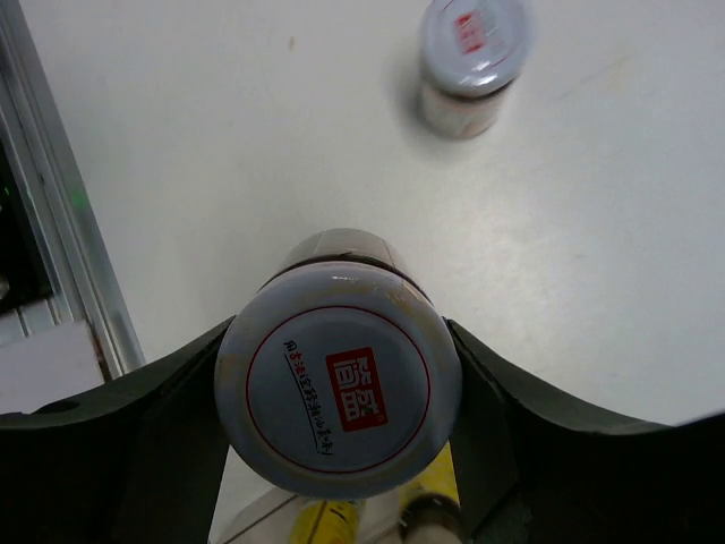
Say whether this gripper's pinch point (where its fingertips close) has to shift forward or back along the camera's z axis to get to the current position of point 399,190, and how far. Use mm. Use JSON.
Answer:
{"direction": "forward", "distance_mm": 192}

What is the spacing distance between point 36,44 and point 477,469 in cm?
48.0

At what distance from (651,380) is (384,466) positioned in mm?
296

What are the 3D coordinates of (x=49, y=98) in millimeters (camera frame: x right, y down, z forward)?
(-269, -155, 377)

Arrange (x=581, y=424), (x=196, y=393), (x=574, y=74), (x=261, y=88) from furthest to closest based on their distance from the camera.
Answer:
(x=261, y=88) → (x=574, y=74) → (x=196, y=393) → (x=581, y=424)

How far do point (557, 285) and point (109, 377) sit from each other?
36.9cm

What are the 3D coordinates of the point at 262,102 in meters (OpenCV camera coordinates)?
(-0.081, -0.141, 0.353)

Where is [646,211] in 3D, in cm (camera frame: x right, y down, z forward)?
(20.7, -4.9, 32.0)

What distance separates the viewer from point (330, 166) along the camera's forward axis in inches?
13.67

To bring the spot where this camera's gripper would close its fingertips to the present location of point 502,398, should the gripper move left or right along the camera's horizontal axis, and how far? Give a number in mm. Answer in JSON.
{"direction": "right", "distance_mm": 33}

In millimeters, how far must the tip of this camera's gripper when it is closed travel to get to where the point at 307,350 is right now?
46

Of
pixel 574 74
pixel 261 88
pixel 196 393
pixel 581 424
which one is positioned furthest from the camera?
pixel 261 88

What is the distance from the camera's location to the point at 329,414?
10.7 centimetres

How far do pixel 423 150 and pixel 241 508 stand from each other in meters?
0.320

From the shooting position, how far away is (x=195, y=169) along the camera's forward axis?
361mm

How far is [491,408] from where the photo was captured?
0.091 metres

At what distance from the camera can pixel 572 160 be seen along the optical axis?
12.83 inches

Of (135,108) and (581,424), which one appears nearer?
(581,424)

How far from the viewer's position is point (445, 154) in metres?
0.337

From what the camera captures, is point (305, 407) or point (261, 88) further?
point (261, 88)

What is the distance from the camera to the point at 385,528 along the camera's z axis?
0.343m

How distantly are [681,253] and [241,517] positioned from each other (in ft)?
1.289

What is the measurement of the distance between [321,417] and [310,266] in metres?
0.036

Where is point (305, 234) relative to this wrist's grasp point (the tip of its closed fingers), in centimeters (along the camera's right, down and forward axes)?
(-3.9, -5.2, 20.0)

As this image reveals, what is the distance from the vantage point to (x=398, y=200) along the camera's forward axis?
1.120ft

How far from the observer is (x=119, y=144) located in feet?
1.209

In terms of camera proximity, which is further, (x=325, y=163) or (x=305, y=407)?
(x=325, y=163)
